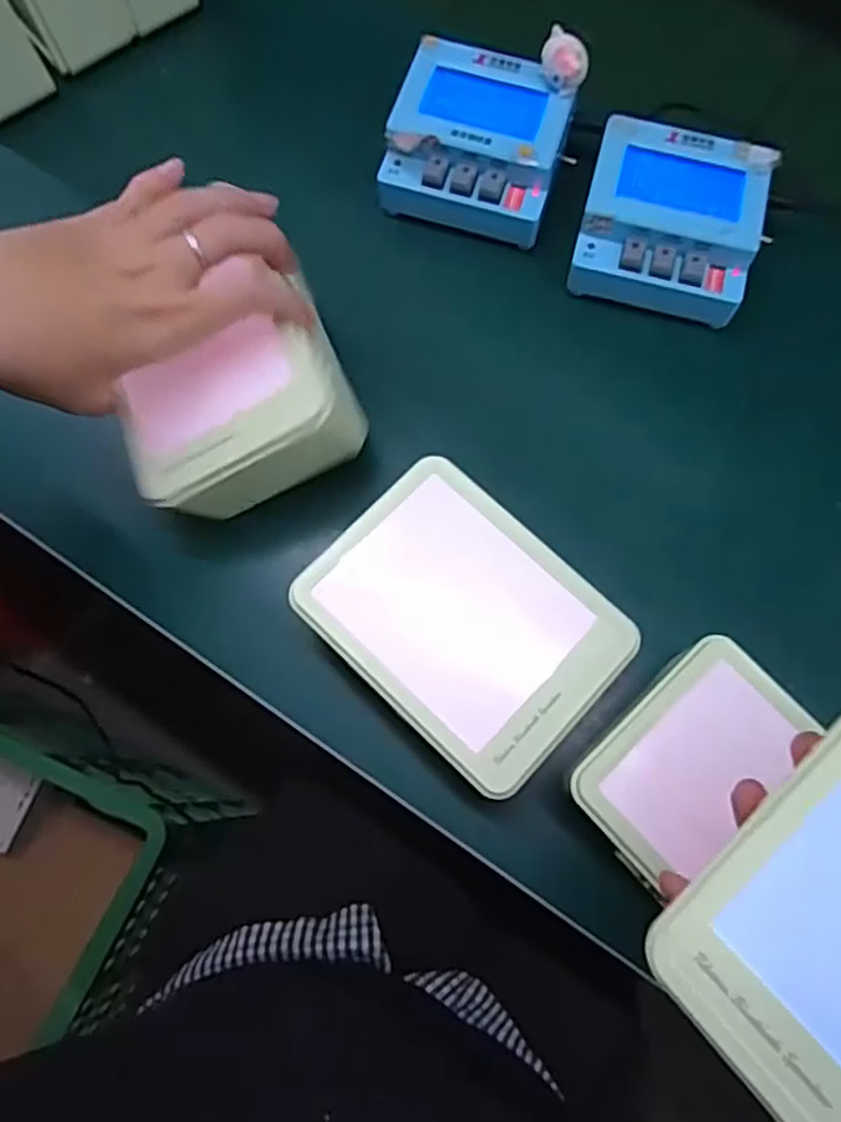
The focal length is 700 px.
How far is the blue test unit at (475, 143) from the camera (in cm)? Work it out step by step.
Edge pixels: (497, 52), (450, 228)
Actual size: about 11.4 cm
Size in the image = sqrt((497 - 450)^2 + (228 - 52)^2) = 182 px
Depth = focal length * actual size / size in the image = 700 * 11.4 / 182 = 43.8 cm
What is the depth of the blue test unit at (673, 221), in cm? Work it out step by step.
Edge pixels: (695, 130), (651, 311)
Actual size: about 11.3 cm
Size in the image = sqrt((695 - 651)^2 + (311 - 130)^2) = 186 px
Depth = focal length * actual size / size in the image = 700 * 11.3 / 186 = 42.5 cm
